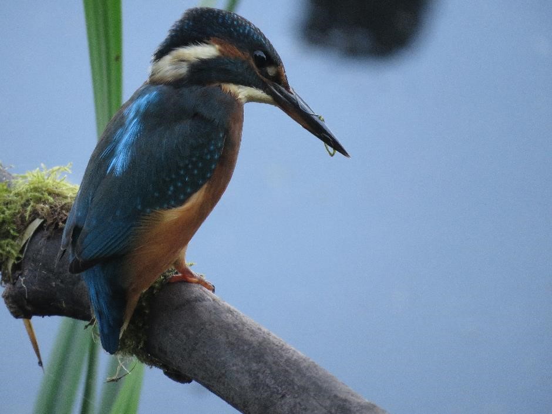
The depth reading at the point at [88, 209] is 343 millimetres.
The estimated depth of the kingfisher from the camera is 344 millimetres.
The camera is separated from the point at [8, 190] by 391 millimetres.
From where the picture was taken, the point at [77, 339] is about 383 millimetres away.
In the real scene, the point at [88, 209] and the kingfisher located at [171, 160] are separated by 34 millimetres, point to point.
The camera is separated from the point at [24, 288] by 368 millimetres.
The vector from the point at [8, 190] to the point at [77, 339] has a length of 67 millimetres.
